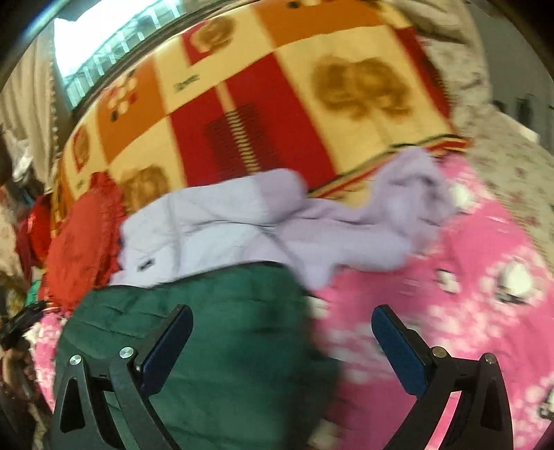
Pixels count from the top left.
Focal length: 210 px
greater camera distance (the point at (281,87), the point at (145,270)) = The point at (145,270).
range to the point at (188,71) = 12.4 inches.
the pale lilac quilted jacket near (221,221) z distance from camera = 13.7 inches.
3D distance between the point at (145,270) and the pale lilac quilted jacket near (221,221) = 7.2 inches.
